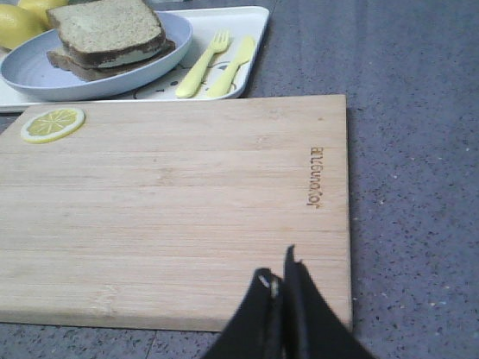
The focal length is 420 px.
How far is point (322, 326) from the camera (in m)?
0.082
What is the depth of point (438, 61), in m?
0.467
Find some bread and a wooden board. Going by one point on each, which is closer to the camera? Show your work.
Bread: pixel (110, 32), depth ≈ 47.8 cm
Wooden board: pixel (141, 220), depth ≈ 30.2 cm
Comparison: 30.2 < 47.8
Closer to the camera: wooden board
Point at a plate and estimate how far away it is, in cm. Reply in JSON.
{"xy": [28, 71], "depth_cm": 52.5}
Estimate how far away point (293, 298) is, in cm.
9.3
